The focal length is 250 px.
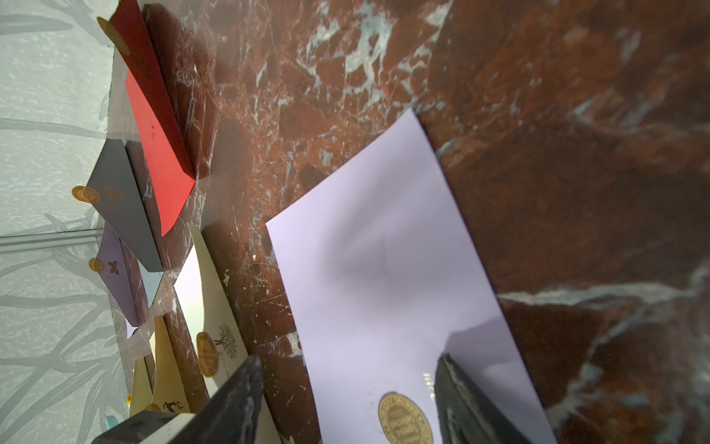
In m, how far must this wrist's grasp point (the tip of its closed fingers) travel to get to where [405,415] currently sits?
0.040

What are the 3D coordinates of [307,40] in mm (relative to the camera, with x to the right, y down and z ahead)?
(-20, -87, 127)

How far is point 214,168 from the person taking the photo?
8.06 inches

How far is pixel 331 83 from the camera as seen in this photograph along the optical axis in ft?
0.392

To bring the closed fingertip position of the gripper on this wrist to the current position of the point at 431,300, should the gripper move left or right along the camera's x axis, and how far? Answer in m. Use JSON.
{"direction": "right", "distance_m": 0.032}

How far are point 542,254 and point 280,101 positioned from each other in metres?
0.141

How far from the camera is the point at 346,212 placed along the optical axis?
0.395ft

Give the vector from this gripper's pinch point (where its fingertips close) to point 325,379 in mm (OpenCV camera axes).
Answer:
(-12, 30, 44)

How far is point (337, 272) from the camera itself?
0.418ft

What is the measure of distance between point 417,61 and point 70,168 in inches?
31.12

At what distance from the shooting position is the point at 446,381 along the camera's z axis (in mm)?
83

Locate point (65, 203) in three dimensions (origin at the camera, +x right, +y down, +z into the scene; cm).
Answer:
(-70.3, -4.8, 62.0)

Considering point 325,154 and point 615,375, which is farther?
point 325,154

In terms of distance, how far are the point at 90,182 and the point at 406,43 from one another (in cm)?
41.0

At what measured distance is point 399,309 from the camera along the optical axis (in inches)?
4.20

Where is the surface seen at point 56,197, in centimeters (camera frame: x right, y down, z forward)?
(-69.6, -6.0, 59.7)

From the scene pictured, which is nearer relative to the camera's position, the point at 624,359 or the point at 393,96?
the point at 624,359

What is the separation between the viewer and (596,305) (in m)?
0.068

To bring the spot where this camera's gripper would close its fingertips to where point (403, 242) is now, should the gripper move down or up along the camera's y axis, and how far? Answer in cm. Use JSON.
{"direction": "up", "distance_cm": 4.3}

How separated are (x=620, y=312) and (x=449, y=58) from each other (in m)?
0.086

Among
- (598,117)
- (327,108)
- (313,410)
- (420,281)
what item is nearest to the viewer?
(598,117)

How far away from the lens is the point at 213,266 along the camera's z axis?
21.6cm

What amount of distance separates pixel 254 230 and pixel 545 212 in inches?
6.28

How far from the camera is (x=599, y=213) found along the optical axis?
0.217 feet

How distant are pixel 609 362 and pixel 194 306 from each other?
0.996 ft

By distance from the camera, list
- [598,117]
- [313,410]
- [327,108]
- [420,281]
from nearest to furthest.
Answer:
[598,117] → [420,281] → [327,108] → [313,410]

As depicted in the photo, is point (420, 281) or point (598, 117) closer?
point (598, 117)
